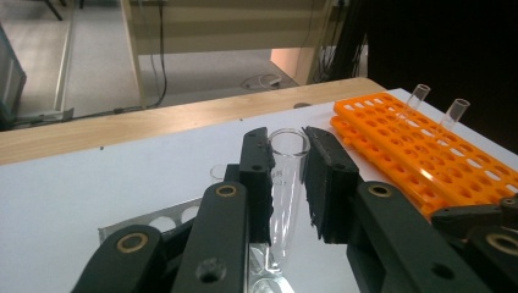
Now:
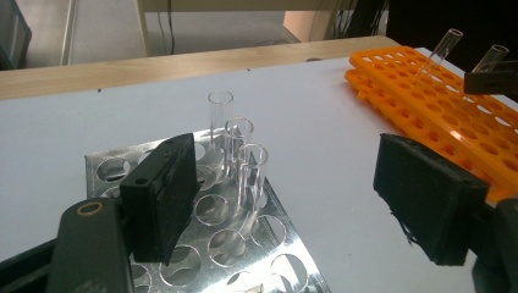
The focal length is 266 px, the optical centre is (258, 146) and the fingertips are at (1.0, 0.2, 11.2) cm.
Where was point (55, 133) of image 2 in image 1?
[61, 195]
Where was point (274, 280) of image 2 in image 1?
out of view
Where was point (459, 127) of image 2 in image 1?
[436, 171]
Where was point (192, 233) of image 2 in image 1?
out of view
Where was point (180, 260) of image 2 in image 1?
out of view
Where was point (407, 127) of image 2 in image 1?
[389, 170]
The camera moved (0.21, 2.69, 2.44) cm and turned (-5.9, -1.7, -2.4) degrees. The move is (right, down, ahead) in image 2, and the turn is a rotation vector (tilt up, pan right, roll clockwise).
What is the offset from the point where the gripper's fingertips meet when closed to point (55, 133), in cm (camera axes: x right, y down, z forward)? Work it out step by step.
In image 1: (61, 195)
Lens distortion: small
With the camera's turn undone = (61, 195) rotated by (5.9, 1.7, 2.4) degrees = (74, 159)
Parallax in y = 159 − 133 = 26 px
Pixels from centre = 159 − 146 = 13 px
Depth = (focal length × move down − pixels from centre × move ahead) / parallax = (266 × 2.69 − 13 × 2.44) / 26 = (715.54 − 31.72) / 26 = 683.82 / 26 = 26.3 cm
Right of the camera ≈ -20.3 cm
Down from the camera ≈ -1.3 cm
From the fingertips = (right, down, depth) − fingertips = (-20.3, -1.3, 26.3) − (1.0, 0.2, 11.2) = (-21.3, -1.5, 15.1) cm
Between the fingers? no
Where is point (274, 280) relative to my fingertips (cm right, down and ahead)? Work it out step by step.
In image 1: out of view, so can't triangulate
Depth by eye ≈ 12.7 cm
Right of the camera = (x − centre x) × depth / focal length = (274 − 258) × 12.7 / 266 = 0.8 cm
Down from the camera = (y − centre y) × depth / focal length = (280 − 146) × 12.7 / 266 = 6.4 cm
From the fingertips = (right, down, depth) − fingertips = (0.8, 6.4, 12.7) − (1.0, 0.2, 11.2) = (-0.2, 6.2, 1.5) cm
Between the fingers? no
